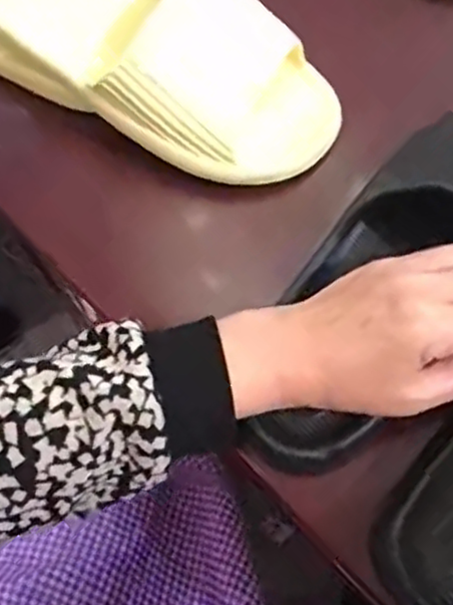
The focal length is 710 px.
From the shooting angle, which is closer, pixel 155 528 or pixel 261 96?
pixel 261 96

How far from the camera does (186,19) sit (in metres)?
0.411

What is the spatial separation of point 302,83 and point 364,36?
0.160m

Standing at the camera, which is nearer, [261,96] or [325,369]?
[325,369]

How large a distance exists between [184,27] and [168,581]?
1.420ft

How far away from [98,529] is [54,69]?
1.209ft

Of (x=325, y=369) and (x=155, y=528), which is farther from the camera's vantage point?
(x=155, y=528)

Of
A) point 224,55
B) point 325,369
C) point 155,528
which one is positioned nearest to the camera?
point 325,369

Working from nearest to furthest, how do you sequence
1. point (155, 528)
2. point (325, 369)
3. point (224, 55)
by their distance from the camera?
point (325, 369)
point (224, 55)
point (155, 528)

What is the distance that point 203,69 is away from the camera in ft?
1.373

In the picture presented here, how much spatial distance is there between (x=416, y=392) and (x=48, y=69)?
0.285 metres

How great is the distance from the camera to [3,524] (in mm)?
347

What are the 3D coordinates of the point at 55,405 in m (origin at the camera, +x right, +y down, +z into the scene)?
(-0.080, 0.049, 0.334)

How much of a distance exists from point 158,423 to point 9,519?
0.293 feet

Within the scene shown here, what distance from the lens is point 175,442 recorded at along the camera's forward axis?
1.250ft

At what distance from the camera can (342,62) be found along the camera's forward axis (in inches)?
22.70

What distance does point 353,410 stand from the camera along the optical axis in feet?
1.187

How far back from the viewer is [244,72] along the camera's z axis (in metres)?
0.420

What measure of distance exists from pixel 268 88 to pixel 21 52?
15.0 cm

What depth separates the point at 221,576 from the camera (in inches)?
23.94

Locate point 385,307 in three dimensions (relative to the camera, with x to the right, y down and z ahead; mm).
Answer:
(77, 3, 346)

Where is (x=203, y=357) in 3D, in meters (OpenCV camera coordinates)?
(-0.012, 0.030, 0.380)

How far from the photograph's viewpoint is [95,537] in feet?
1.934
